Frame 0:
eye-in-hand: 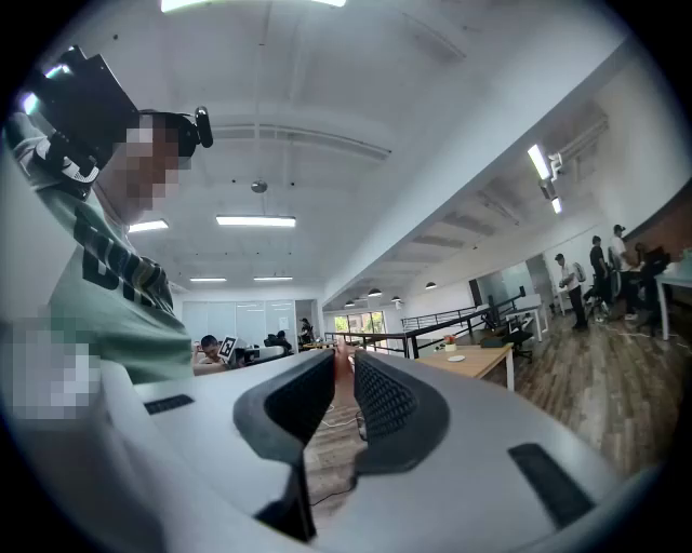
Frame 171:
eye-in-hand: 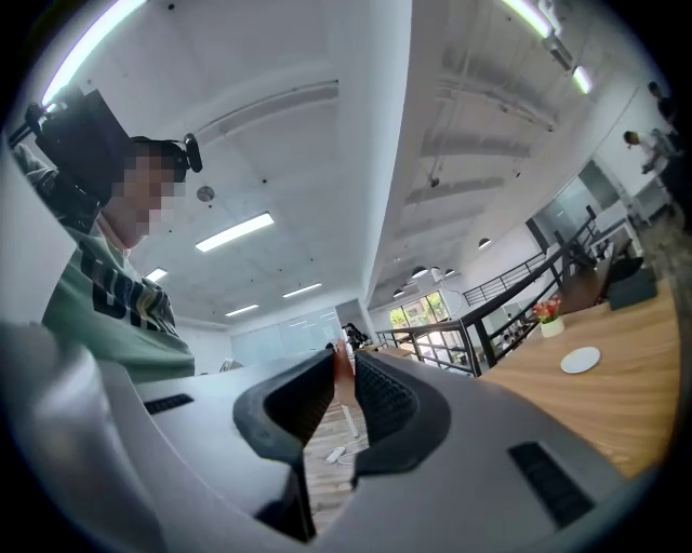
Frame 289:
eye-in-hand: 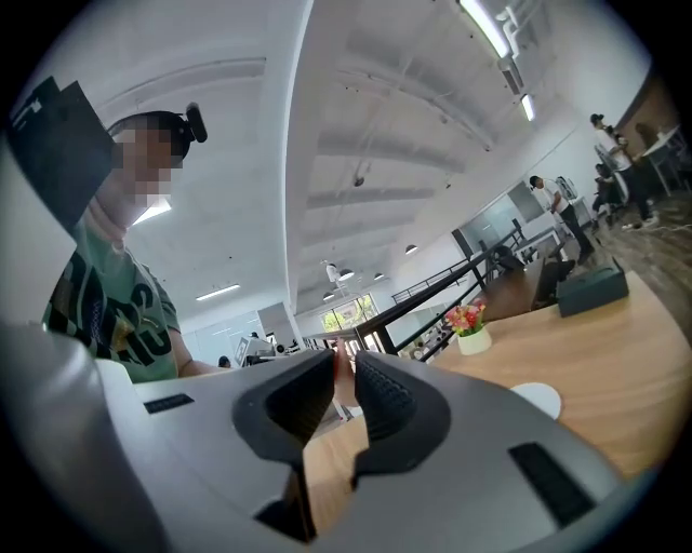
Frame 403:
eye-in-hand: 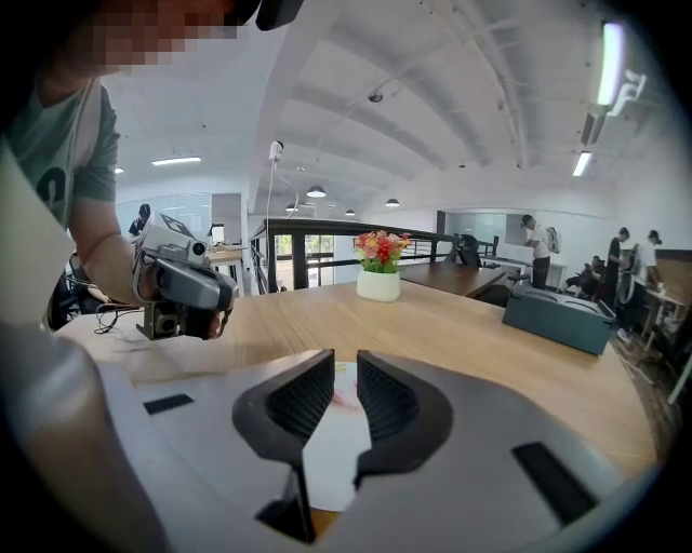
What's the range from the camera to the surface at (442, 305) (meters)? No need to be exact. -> 0.4
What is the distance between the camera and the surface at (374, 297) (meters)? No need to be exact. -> 0.4
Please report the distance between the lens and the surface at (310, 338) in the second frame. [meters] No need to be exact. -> 5.3
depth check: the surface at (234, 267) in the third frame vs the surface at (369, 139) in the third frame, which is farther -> surface at (234, 267) in the third frame
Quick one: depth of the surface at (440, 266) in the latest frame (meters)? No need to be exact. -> 1.2
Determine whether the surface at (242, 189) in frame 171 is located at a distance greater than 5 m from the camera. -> no
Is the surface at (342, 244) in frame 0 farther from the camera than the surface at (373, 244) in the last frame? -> yes
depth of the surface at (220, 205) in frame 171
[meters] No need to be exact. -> 2.3
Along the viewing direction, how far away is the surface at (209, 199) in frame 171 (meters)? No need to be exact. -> 1.3
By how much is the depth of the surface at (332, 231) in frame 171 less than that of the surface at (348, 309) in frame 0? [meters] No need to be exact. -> 4.3
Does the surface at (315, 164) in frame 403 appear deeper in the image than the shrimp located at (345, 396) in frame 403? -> yes
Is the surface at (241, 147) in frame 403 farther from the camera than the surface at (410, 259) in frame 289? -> no
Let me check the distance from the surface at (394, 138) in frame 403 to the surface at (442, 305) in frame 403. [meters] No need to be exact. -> 4.9
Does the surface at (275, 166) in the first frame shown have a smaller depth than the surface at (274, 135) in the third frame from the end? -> no
